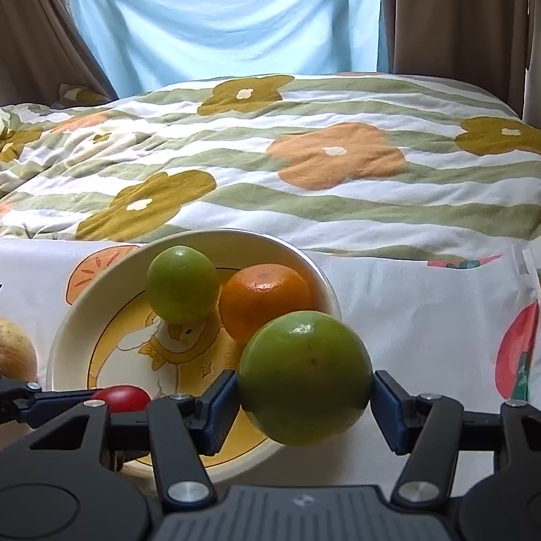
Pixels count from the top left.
Query: Please check if the green fruit seen at (x=303, y=371)'s width goes beyond 3 cm.
Result: Yes.
Query: Find the distance between the bowl and the camera. Use centimeters. Roughly is fine.
Result: 27 cm.
